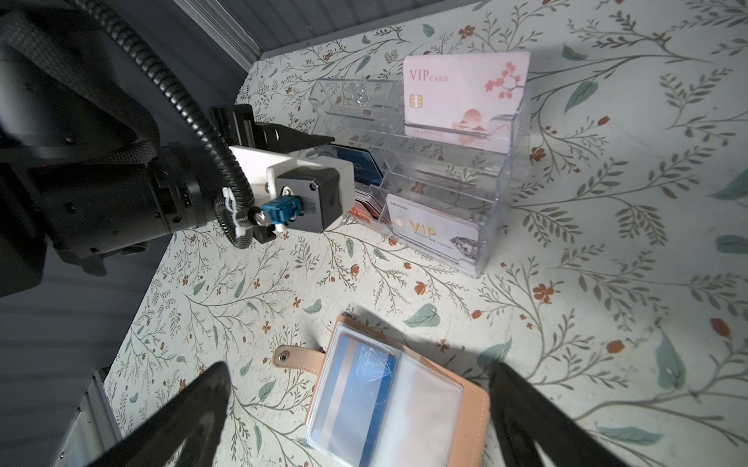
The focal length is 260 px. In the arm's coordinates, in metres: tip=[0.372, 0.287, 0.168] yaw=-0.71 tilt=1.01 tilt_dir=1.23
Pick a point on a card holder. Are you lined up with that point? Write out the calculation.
Card holder: at (473, 404)
Going straight down, the gripper lands at: (445, 367)
Error right in the picture: about 0.018 m
Error up in the picture: about -0.020 m
Picture right, in the arm's axes = (cos(yaw), sin(yaw)) = (cos(-0.71), sin(-0.71)) = (0.758, -0.652)
Picture up, in the arm's axes = (-sin(yaw), cos(yaw)) = (0.652, 0.758)
Move = error right * picture right + error up * picture up = 0.018 * (0.758, -0.652) + (-0.020) * (0.652, 0.758) = (0.001, -0.027) m
New position = tip + move = (0.372, 0.287) + (0.001, -0.027) = (0.373, 0.260) m
Distance to move = sqrt(0.001^2 + (-0.027)^2) = 0.027 m
Lined up (within 0.02 m)? 0.027 >= 0.02, so no
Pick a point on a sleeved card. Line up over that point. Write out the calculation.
Sleeved card: at (355, 388)
Going straight down, the gripper lands at: (445, 367)
Error right in the picture: about -0.079 m
Error up in the picture: about -0.015 m
Picture right, in the arm's axes = (cos(yaw), sin(yaw)) = (cos(-0.71), sin(-0.71)) = (0.758, -0.652)
Picture up, in the arm's axes = (-sin(yaw), cos(yaw)) = (0.652, 0.758)
Move = error right * picture right + error up * picture up = -0.079 * (0.758, -0.652) + (-0.015) * (0.652, 0.758) = (-0.070, 0.040) m
New position = tip + move = (0.372, 0.287) + (-0.070, 0.040) = (0.302, 0.327) m
Distance to move = sqrt((-0.070)^2 + 0.040^2) = 0.081 m
Already lined up (within 0.02 m)? 0.081 >= 0.02, so no
